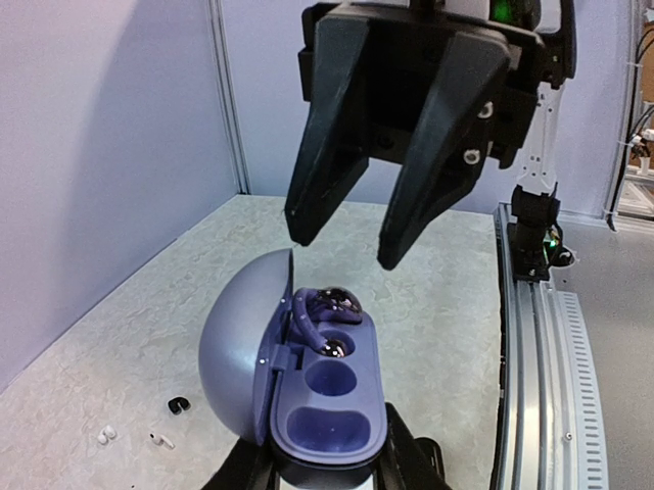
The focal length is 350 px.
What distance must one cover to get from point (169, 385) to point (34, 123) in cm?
49.7

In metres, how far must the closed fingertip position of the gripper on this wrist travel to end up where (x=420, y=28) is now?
0.130

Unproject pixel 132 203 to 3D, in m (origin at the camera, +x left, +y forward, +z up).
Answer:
(0.417, 0.677, 0.078)

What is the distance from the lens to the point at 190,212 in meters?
0.857

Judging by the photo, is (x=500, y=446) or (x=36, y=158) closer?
(x=500, y=446)

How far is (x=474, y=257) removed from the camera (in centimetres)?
60.8

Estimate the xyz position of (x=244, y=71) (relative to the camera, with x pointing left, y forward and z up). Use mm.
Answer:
(221, 875, 467)

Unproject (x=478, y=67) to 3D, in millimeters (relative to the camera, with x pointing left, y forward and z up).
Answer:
(-46, 88, 51)

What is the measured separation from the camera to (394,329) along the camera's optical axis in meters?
0.481

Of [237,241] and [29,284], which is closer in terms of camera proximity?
[29,284]

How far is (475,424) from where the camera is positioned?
1.079 ft

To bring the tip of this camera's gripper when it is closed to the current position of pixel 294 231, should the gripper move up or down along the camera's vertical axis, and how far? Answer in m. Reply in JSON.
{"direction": "up", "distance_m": 0.055}

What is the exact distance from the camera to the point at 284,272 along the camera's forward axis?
92mm

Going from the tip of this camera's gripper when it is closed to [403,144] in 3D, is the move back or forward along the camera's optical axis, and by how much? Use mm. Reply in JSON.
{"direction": "forward", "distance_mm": 50}

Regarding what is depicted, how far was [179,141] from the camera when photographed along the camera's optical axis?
786mm

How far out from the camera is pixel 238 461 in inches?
2.53

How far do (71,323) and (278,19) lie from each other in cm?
84.6

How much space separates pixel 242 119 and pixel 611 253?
1.005m

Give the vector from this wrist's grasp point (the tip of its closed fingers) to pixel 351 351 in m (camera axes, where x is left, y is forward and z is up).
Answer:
(-0.007, 0.004, 0.020)

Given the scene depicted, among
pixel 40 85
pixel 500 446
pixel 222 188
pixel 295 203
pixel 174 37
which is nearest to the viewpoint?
pixel 295 203

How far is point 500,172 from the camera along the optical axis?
0.751 metres

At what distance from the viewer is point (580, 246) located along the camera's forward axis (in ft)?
1.946

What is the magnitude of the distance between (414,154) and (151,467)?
42.2cm

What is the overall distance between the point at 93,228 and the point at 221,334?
2.227ft

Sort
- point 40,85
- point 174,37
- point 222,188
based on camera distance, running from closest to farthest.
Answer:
1. point 40,85
2. point 174,37
3. point 222,188

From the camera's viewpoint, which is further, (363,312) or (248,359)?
(363,312)

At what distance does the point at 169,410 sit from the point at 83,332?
27.8cm
